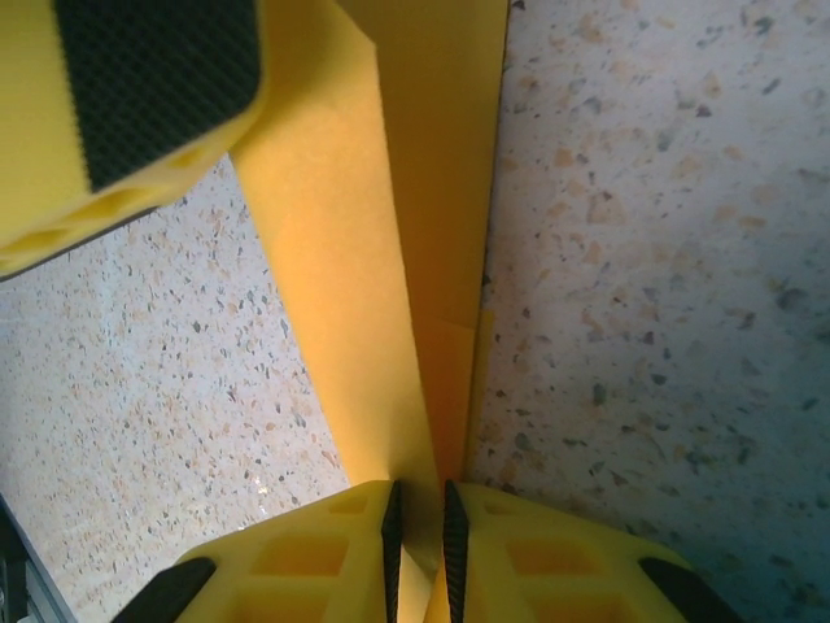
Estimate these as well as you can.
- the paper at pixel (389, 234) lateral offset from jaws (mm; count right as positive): -5
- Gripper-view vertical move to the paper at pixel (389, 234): up
